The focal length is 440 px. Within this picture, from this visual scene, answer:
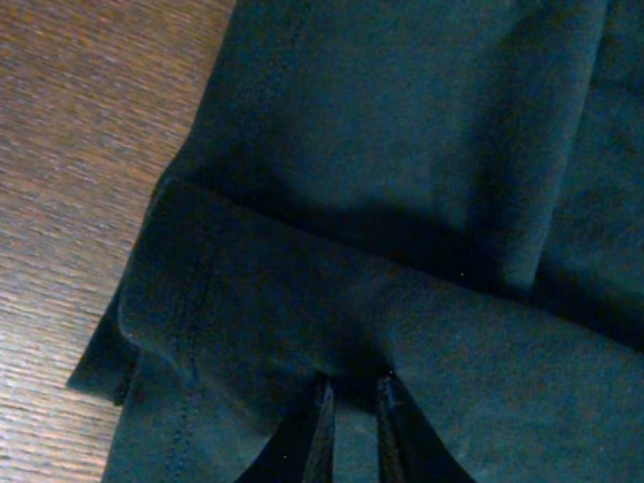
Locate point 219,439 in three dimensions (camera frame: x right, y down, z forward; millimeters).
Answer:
(-23, 45, 101)

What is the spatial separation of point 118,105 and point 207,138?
23 mm

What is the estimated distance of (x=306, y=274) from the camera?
95 millimetres

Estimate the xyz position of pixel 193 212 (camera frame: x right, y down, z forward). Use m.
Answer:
(-0.027, -0.006, 0.095)

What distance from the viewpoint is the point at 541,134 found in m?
0.100

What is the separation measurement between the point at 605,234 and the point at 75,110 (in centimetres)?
13.9

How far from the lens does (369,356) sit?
9.4 centimetres

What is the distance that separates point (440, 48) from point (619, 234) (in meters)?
0.070

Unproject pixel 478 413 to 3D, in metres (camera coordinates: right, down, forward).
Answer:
(0.036, 0.040, 0.098)

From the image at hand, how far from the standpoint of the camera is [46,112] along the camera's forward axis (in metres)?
0.108

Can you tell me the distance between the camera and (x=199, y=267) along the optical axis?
3.65 inches

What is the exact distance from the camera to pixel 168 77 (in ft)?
0.356

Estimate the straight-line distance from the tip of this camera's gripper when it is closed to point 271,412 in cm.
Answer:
1.8

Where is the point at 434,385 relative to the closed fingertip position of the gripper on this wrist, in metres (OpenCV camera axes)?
(0.018, -0.002, 0.001)

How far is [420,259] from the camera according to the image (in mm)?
111

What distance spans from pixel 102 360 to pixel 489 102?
4.32 inches

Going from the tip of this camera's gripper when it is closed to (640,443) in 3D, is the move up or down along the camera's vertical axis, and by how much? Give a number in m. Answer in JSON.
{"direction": "down", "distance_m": 0.018}

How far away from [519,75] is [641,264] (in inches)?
2.51

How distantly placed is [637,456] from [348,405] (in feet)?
0.260

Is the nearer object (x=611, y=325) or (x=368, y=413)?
(x=368, y=413)

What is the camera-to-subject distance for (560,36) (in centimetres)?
9.7

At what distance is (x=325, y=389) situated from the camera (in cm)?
8.5

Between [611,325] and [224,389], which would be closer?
[224,389]

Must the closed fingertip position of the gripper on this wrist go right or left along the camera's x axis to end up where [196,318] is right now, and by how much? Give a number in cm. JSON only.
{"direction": "left", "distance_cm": 3.3}
